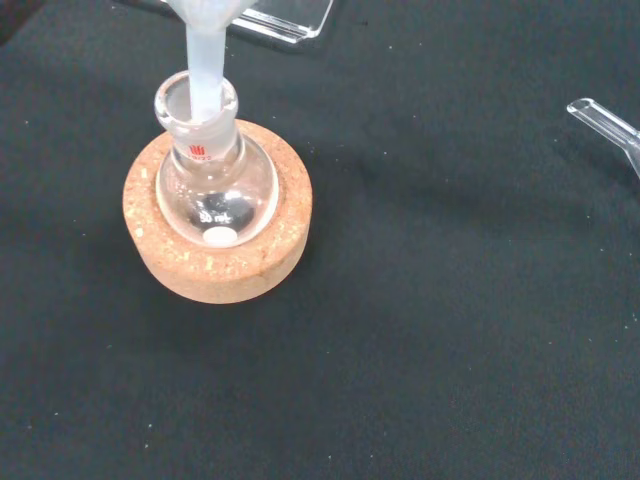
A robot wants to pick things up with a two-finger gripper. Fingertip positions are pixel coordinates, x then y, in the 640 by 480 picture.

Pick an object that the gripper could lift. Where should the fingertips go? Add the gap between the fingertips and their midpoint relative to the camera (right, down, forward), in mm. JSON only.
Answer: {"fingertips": [[103, 176], [299, 103]], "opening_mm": 73, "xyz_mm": [-41, -36, 214]}

